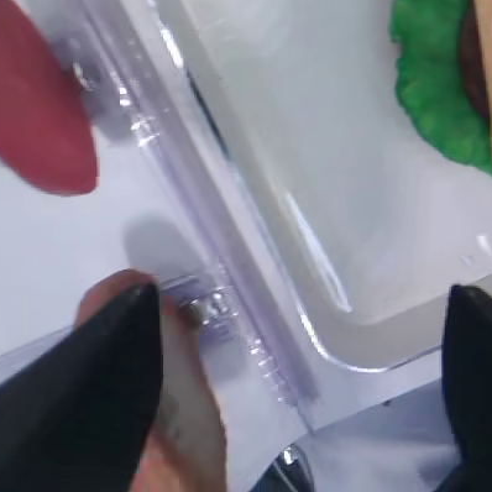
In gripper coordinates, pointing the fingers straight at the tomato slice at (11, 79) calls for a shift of 3.3 in to the left and 1.2 in up.
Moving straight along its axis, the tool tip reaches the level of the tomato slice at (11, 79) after 3.0 in.
